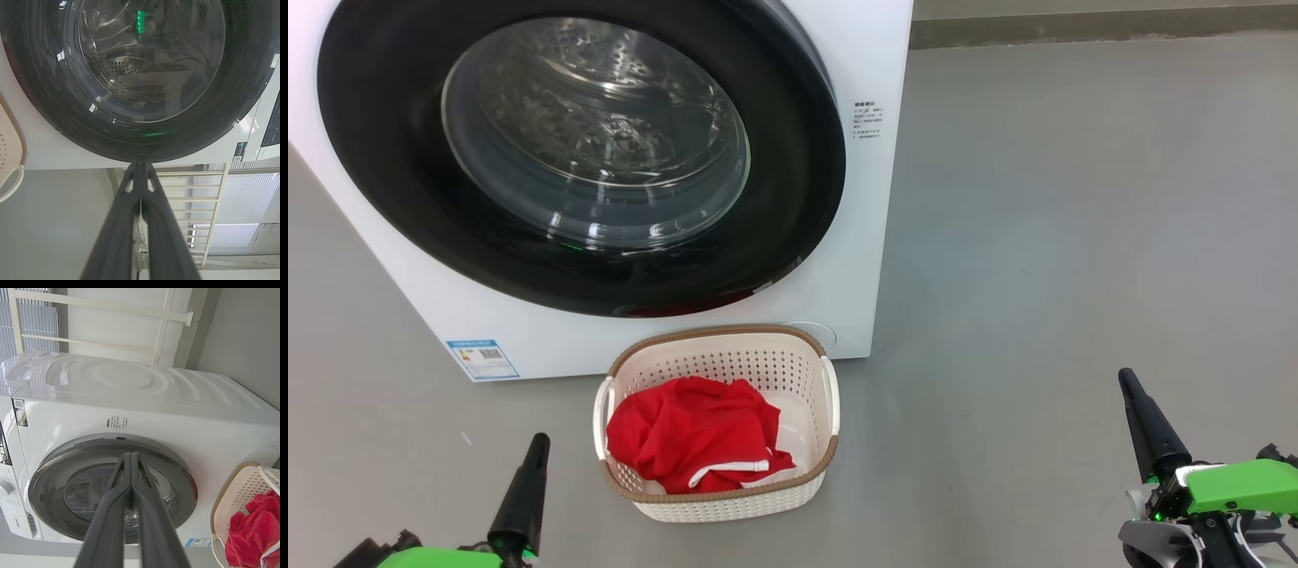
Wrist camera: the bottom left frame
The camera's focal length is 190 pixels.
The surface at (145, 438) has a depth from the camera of 47.4 cm.
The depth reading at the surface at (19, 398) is 40.7 cm.
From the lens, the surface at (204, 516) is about 65.8 cm away.
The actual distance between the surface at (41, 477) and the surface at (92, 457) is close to 14.4 cm.
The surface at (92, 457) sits 44.9 cm from the camera.
